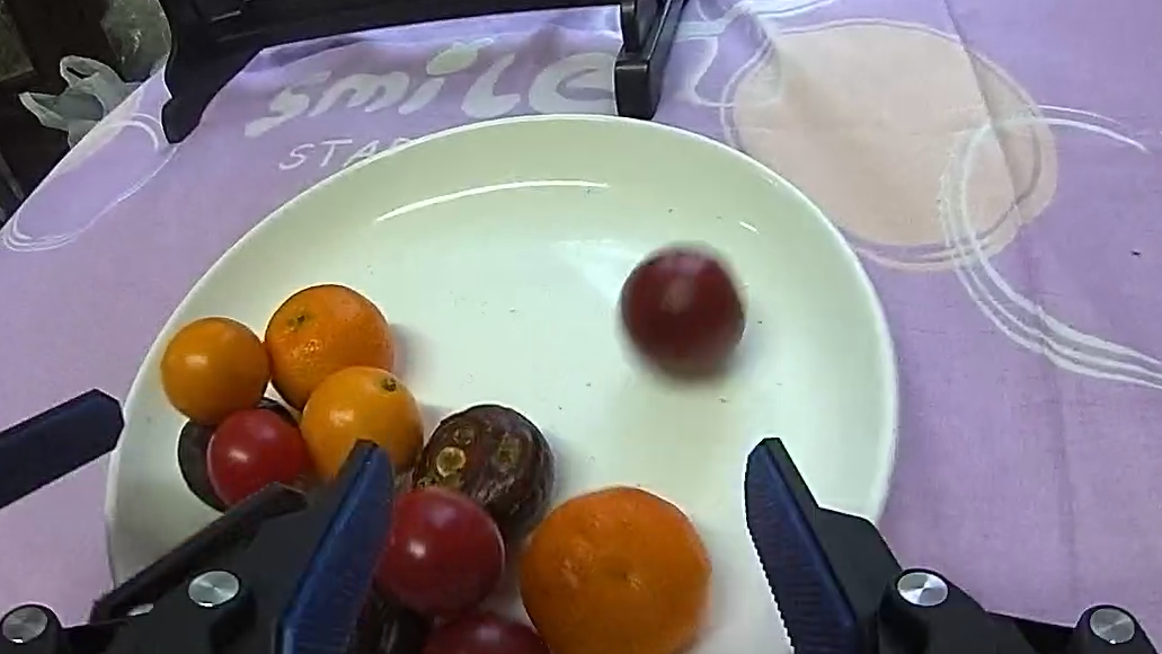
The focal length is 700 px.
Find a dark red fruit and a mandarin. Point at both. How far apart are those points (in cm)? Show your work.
Dark red fruit: pixel (683, 303), depth ≈ 19.5 cm
Mandarin: pixel (614, 573), depth ≈ 14.0 cm
Gap across the image ≈ 6.1 cm
Depth gap = 19.5 − 14.0 = 5.5 cm
Distance = √(gap across the image² + depth gap²) = √(6.1² + 5.5²) = 8.2 cm
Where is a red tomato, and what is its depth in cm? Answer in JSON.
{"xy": [445, 548], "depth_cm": 14.3}
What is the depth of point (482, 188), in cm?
28.4
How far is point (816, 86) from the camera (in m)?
0.302
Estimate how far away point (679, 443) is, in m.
0.199
